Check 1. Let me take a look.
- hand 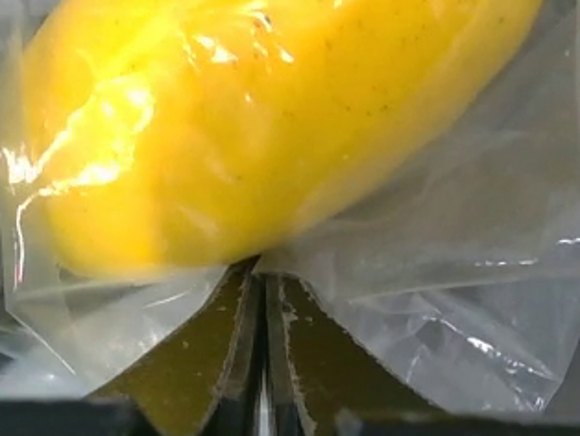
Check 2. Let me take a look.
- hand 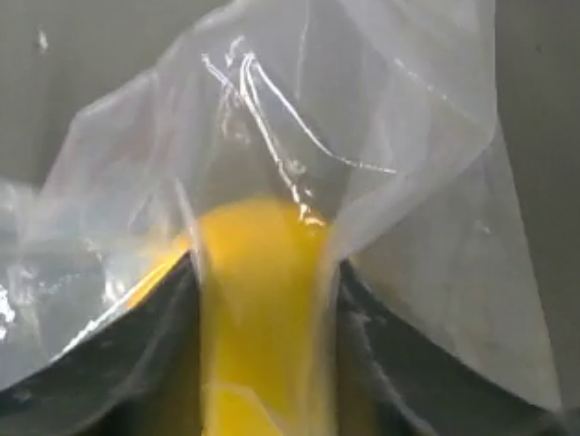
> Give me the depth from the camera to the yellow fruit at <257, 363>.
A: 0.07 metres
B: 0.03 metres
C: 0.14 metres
C
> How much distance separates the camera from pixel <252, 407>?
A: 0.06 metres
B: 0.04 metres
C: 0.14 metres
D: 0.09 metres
C
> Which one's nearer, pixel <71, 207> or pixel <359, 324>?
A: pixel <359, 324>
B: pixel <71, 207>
A
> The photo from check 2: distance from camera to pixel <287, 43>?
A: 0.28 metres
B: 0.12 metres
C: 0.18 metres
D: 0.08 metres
C
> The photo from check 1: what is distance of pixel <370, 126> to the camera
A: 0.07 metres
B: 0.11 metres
B
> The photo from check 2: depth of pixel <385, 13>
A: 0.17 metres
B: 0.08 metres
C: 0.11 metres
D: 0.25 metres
A
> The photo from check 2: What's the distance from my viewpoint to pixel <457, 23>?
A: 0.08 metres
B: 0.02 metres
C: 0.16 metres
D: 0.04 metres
C
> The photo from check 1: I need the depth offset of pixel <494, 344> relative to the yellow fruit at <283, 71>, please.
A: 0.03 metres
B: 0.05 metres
B
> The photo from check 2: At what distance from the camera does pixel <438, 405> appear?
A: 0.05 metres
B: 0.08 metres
B
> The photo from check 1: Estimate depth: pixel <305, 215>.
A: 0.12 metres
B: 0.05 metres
A
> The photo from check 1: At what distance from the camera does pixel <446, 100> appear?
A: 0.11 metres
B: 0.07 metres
A
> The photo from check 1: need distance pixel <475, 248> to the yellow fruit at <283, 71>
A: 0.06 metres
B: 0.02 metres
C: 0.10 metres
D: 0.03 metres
A
